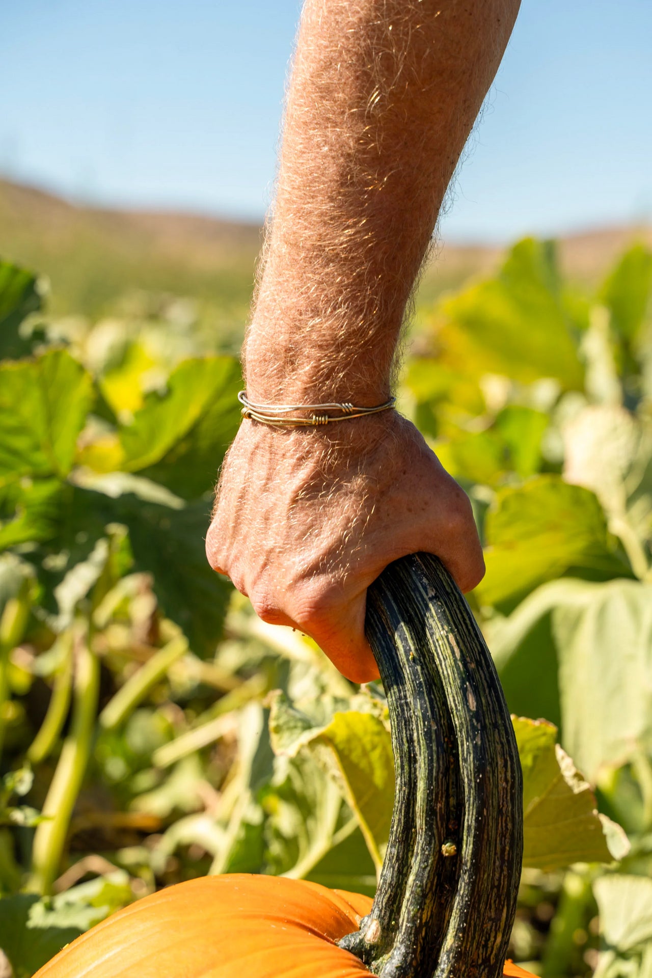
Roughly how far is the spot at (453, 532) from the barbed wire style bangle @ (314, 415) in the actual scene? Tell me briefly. The spot at (453, 532) and the barbed wire style bangle @ (314, 415) are 7.6 centimeters apart.
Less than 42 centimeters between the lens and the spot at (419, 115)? No.
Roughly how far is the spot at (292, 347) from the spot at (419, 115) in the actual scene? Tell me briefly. The Euclidean distance from the spot at (292, 347) to the spot at (419, 115) measures 11.0 centimeters.
